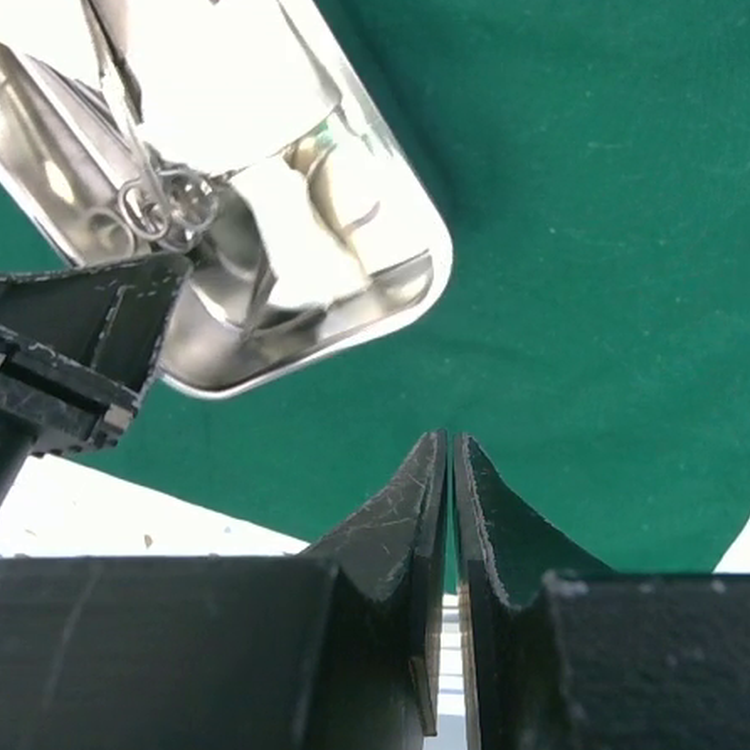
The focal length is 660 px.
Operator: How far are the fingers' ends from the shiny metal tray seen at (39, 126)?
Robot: 26.3 cm
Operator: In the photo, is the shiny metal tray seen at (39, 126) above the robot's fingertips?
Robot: yes
